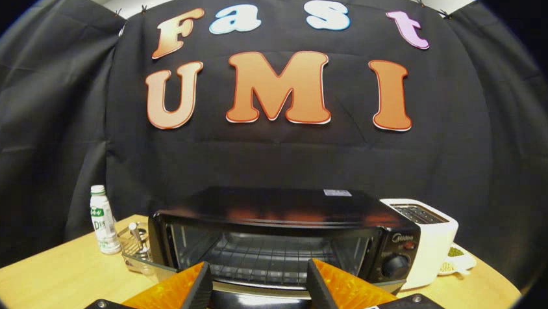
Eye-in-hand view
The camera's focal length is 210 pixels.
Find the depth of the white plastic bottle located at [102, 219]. 32.7 centimeters.
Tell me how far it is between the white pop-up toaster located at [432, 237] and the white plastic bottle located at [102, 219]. 62.7 centimeters.
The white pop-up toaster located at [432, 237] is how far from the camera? 23.6 centimeters.
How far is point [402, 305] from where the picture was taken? 5.8 centimeters.
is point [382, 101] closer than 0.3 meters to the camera No.
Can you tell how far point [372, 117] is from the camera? 61.9 centimeters.
